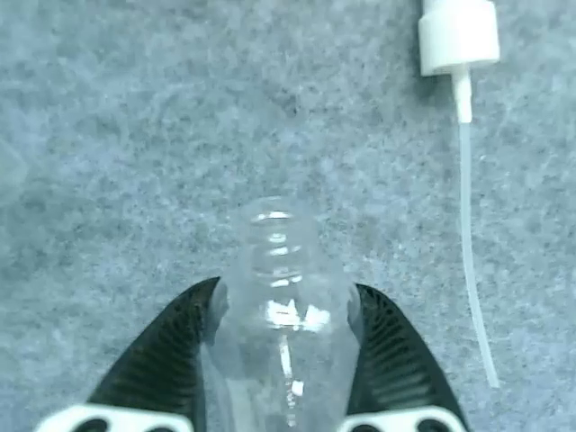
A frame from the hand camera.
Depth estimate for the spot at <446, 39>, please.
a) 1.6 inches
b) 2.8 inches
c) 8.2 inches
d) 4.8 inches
d) 4.8 inches
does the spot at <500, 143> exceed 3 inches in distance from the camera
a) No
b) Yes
b) Yes
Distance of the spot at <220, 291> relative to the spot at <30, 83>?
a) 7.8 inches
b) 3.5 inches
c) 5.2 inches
b) 3.5 inches
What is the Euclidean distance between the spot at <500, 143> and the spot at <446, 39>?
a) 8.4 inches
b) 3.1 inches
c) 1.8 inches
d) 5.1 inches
c) 1.8 inches
